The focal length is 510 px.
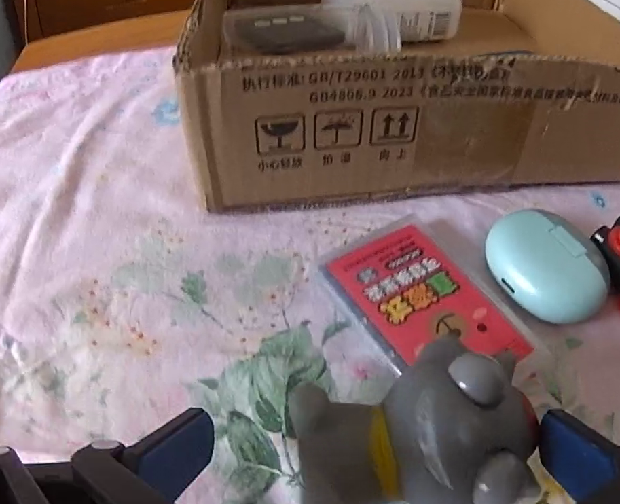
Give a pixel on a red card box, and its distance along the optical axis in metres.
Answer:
[425, 292], 0.193 metres

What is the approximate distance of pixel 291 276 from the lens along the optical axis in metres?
0.21

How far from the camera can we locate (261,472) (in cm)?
15.7

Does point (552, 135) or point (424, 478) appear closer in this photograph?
point (424, 478)

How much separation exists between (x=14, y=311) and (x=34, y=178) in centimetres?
9.5

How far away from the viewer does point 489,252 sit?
0.20 meters

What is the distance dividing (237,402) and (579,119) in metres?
0.20

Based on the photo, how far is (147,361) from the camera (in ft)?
0.61

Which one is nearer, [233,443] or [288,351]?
[233,443]

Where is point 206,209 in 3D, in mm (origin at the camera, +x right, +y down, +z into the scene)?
(-49, -20, 237)

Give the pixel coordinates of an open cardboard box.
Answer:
[422,135]

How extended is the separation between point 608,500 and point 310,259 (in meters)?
0.17

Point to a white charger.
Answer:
(392, 3)

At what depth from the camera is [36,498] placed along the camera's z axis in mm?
67

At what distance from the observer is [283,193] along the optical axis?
230 millimetres

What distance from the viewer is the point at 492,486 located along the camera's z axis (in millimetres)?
109

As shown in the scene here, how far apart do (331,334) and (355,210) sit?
0.07 m

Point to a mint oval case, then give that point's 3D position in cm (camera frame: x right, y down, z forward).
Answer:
(543, 265), at (9.4, 0.4, 19.0)

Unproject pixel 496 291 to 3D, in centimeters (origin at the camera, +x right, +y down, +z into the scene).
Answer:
(7.9, 1.6, 20.6)

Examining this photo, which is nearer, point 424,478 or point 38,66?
point 424,478

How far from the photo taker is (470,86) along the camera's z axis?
197 mm
